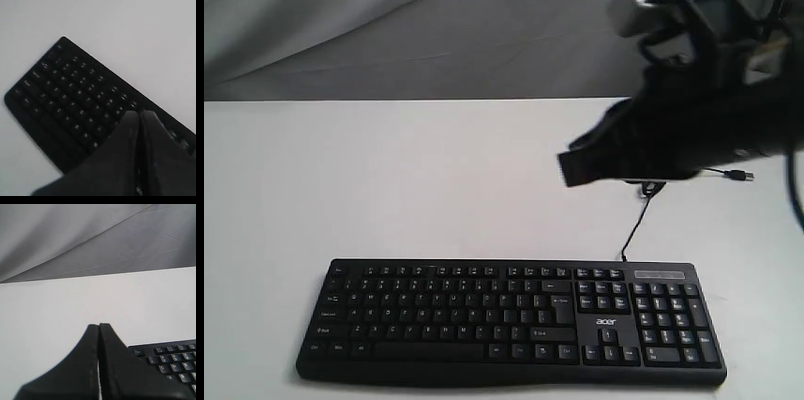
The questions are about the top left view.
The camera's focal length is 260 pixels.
(1) The keyboard at x=73, y=105 sits on which side of the fingers, left or right?
Solution: Left
(2) Determine the axial distance between the fingertips and the keyboard at x=73, y=105.
Solution: About 0.243 m
